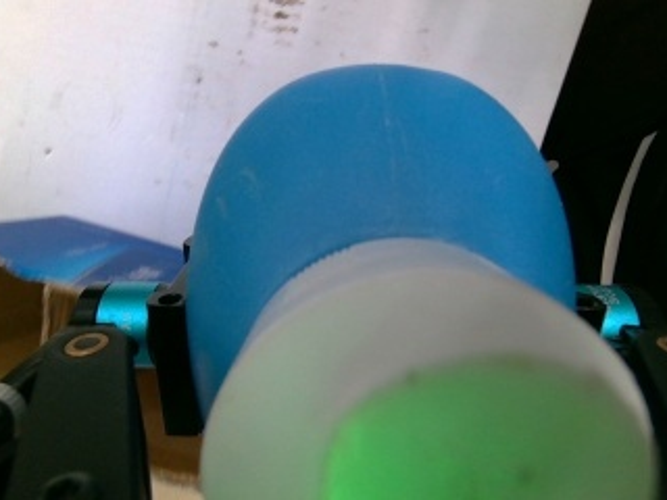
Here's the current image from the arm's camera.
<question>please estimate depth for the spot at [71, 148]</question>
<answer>38.8 cm</answer>
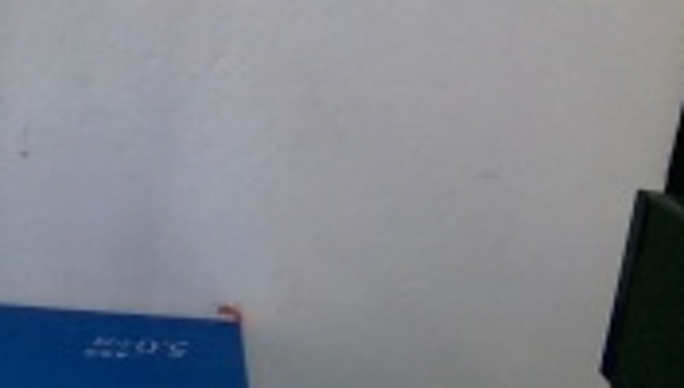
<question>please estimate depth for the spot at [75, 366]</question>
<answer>24.9 cm</answer>
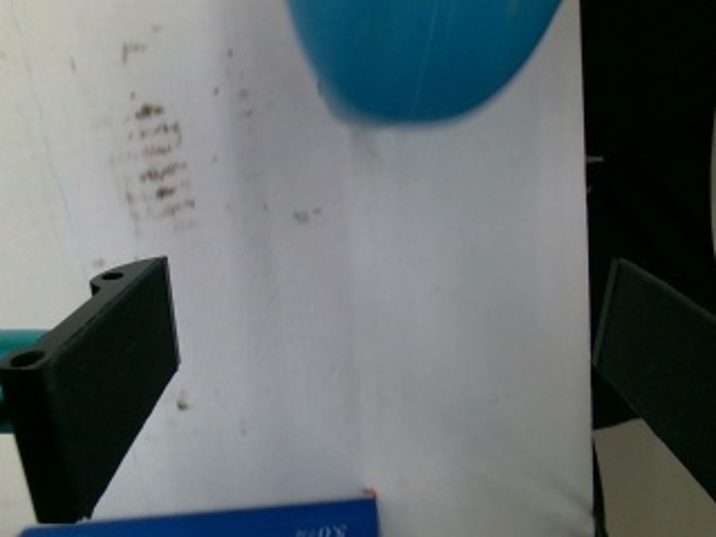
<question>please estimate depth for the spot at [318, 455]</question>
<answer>31.7 cm</answer>
